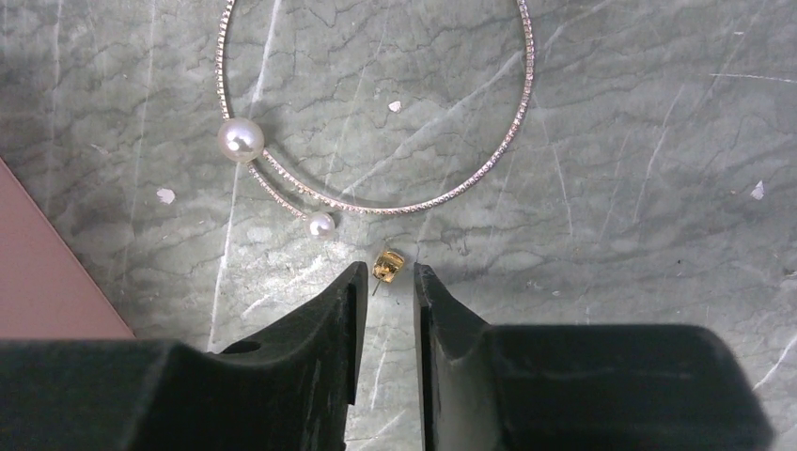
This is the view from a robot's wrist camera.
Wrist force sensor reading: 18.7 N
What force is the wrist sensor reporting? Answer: 18.7 N
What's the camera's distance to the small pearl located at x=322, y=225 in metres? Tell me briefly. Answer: About 0.152 m from the camera.
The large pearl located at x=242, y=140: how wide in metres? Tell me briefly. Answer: Around 0.015 m, I'd say.
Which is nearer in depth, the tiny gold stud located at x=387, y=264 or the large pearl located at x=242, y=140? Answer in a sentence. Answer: The large pearl is nearer.
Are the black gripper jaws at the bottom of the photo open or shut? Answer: Slightly open
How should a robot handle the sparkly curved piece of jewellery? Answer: Grip it lightly along the band and avoid bending it or scratching its beads.
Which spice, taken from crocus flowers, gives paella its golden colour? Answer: Saffron
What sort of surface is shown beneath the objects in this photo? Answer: It is a grey, marble-patterned surface with pale veins and a few chipped spots.
